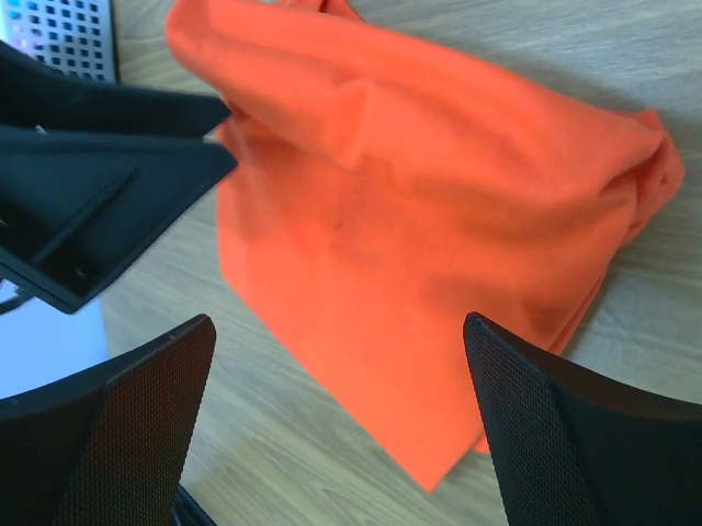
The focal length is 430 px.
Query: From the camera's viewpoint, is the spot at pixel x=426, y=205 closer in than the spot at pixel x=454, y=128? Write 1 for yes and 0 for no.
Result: 0
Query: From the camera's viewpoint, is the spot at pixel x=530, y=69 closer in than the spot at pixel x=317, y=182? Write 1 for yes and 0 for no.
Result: 1
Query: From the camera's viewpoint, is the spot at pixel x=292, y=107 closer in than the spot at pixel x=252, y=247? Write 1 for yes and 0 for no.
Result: 1
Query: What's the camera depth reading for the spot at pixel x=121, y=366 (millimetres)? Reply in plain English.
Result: About 97 mm from the camera.
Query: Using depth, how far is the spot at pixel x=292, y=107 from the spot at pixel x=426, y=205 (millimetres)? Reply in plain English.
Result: approx 73 mm
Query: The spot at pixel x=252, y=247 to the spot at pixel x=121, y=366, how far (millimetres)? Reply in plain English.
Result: I get 191 mm.
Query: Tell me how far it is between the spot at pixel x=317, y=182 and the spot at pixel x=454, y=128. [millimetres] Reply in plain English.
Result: The distance is about 105 mm.
